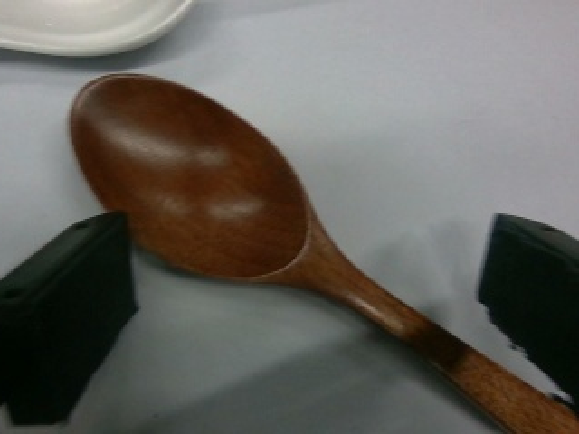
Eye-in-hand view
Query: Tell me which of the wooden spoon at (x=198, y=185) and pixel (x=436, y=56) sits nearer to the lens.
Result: The wooden spoon at (x=198, y=185)
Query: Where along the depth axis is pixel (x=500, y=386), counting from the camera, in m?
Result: Approximately 0.096 m
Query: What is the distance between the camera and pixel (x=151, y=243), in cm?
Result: Approximately 9.3 cm
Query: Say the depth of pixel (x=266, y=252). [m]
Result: Approximately 0.096 m
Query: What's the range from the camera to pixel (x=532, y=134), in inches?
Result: Approximately 5.5 in
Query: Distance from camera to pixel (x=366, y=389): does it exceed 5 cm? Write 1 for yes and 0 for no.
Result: 1
